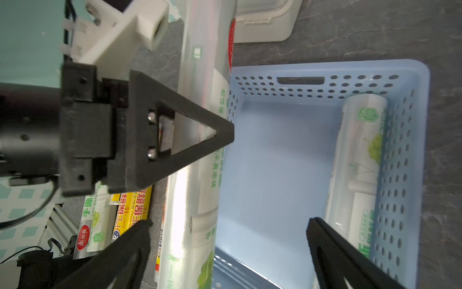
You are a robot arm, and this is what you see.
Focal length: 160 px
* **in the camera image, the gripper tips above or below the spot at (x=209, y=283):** above
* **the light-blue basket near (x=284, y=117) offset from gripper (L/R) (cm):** 10.5 right
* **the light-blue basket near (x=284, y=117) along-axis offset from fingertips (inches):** 9.0
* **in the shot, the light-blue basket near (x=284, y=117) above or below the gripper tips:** above
